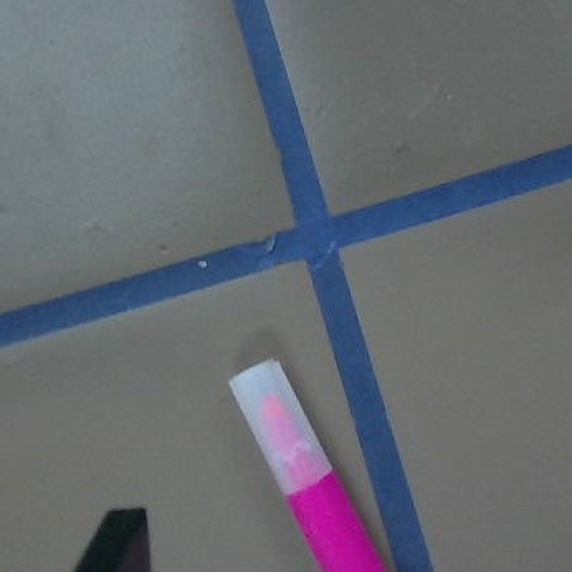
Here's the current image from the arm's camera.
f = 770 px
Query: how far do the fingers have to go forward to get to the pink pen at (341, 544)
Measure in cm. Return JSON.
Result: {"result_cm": 4.3}
